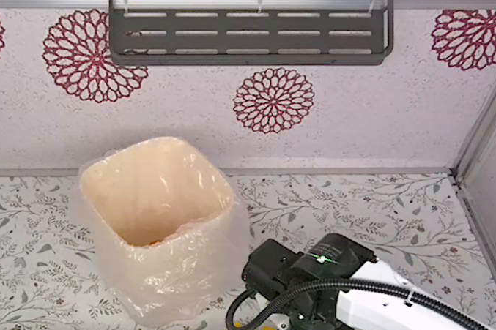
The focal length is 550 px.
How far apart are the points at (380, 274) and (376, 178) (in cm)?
74.5
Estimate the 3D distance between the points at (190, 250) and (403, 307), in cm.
34.5
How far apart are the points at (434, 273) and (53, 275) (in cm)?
74.7
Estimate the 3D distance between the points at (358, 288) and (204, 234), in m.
0.297
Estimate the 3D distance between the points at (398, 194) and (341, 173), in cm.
13.2
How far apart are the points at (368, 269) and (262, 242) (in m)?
0.145
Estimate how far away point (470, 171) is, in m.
1.255
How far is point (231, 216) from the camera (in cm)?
83.8
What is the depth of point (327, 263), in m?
0.565
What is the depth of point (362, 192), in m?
1.212
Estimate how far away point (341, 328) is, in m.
0.717
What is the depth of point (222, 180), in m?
0.865
